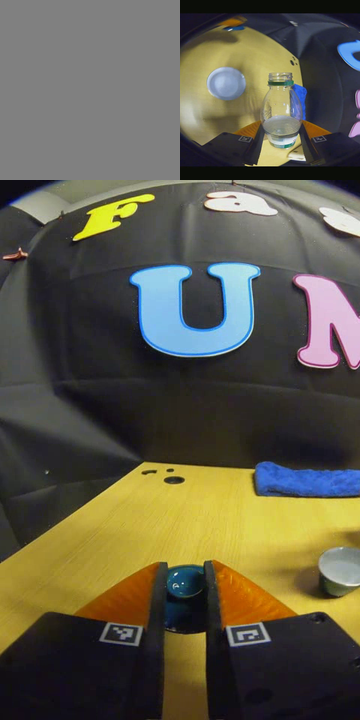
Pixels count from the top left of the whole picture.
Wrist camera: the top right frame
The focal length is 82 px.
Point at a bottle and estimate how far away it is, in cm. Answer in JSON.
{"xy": [281, 109], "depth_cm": 9.9}
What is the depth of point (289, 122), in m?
0.101
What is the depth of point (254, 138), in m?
0.084
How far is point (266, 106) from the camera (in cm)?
10.3
